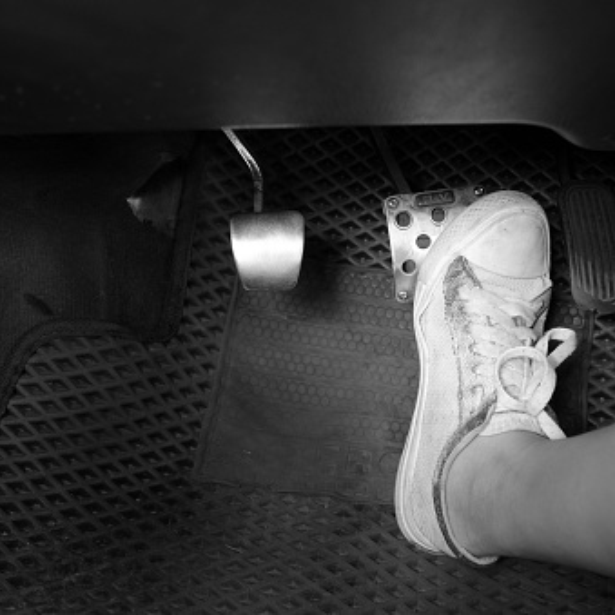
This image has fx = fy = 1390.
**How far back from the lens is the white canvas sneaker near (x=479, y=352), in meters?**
~0.928 m

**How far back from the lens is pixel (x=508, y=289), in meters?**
~0.944 m

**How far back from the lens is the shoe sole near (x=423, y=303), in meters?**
~0.958 m

